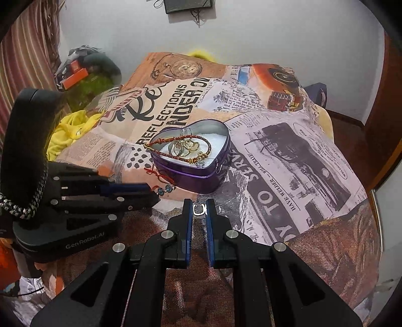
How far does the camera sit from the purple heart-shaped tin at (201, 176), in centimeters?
14.6 cm.
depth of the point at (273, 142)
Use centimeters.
20.7 cm.
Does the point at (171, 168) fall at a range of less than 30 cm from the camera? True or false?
True.
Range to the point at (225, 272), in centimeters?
10.6 cm.
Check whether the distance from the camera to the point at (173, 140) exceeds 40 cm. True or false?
False.
